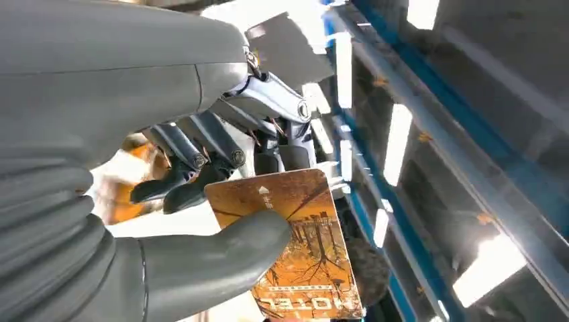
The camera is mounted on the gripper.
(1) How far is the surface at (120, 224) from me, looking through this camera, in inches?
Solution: I'd say 18.8in.
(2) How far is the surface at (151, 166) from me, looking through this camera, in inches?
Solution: I'd say 24.1in.
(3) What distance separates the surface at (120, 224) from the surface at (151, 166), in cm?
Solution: Looks like 16.6cm.
